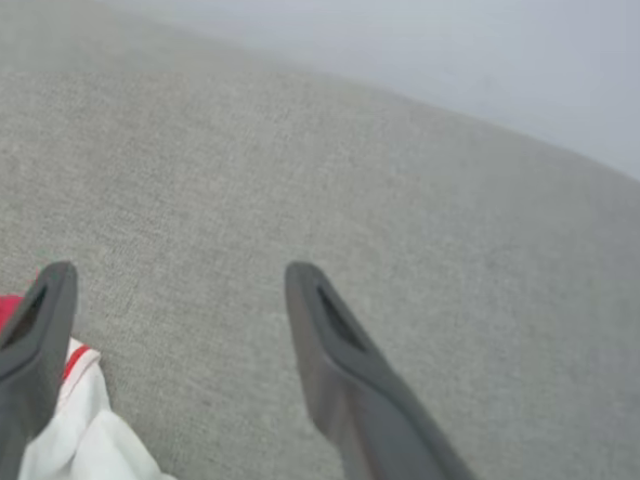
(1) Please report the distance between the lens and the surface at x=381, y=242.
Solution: 29.4 cm.
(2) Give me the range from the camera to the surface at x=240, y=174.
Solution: 29.0 cm.
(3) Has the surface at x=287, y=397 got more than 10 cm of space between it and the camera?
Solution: Yes.
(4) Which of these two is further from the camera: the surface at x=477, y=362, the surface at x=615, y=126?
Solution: The surface at x=615, y=126.
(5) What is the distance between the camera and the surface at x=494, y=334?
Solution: 28.2 cm.
